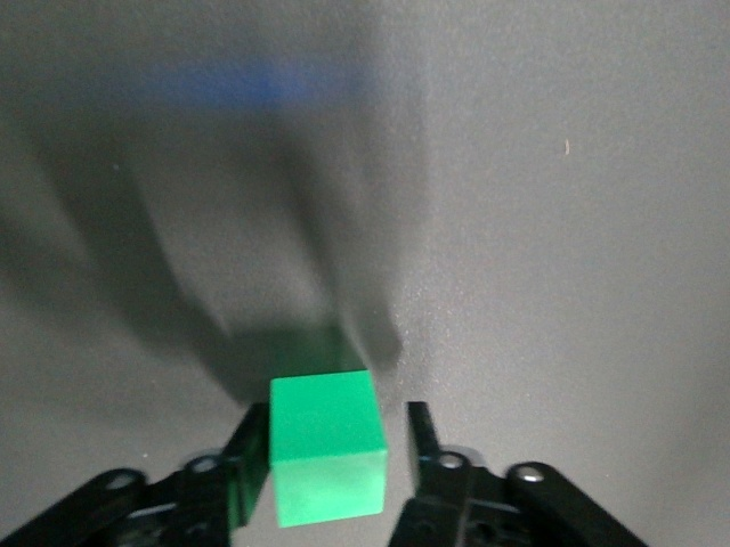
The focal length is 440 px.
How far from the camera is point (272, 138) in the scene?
110 mm

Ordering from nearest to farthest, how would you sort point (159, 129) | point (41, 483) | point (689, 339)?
point (159, 129), point (41, 483), point (689, 339)

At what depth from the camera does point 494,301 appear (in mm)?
150

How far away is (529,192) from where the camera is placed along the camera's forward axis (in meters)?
0.130

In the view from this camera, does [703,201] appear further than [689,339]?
No

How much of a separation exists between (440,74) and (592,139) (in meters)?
0.050

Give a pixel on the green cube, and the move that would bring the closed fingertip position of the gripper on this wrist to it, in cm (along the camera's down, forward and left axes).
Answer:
[325,438], offset (-1.4, -3.0, 0.3)

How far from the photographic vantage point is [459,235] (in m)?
0.134

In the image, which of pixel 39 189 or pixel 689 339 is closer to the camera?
pixel 39 189

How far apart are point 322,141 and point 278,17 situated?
0.029m

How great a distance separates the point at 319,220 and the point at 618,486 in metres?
0.223

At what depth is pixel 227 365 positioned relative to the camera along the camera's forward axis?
0.144m

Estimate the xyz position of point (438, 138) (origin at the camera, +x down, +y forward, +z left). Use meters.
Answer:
(-0.037, 0.117, -0.018)

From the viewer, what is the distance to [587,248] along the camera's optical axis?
145 millimetres

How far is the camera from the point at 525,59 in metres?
0.110

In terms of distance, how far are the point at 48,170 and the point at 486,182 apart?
11.2 centimetres

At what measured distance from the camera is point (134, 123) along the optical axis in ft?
0.337

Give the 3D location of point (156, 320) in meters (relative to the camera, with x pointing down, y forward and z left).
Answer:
(0.013, 0.131, 0.063)
